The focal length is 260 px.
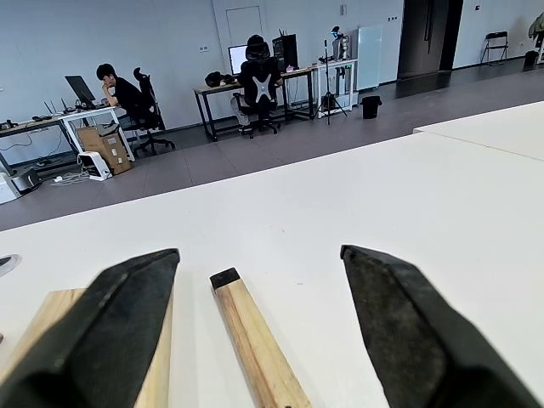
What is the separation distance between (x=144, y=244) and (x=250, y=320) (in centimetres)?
19.2

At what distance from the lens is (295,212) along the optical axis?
0.318m

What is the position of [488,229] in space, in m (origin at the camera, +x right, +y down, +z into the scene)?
(0.208, 0.004, 0.243)

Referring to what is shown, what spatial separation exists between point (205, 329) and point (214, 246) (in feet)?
0.340

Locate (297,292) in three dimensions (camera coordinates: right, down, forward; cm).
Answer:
(2.4, 5.5, 21.0)

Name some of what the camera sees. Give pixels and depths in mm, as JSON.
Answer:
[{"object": "crossbar", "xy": [251, 341], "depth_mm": 168}]

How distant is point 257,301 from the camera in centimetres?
20.8

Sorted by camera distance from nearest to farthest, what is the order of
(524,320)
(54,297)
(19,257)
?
1. (524,320)
2. (54,297)
3. (19,257)

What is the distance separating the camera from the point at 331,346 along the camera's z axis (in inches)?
6.68

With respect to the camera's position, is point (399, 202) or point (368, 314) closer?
point (368, 314)

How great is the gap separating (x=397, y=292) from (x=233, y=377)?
141mm

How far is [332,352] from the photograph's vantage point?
166mm

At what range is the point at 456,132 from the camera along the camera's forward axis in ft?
1.527

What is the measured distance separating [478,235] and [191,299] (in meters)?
0.268

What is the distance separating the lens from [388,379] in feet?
0.225

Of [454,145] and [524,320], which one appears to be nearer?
[524,320]

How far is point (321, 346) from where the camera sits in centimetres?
17.1

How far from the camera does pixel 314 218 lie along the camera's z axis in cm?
30.0
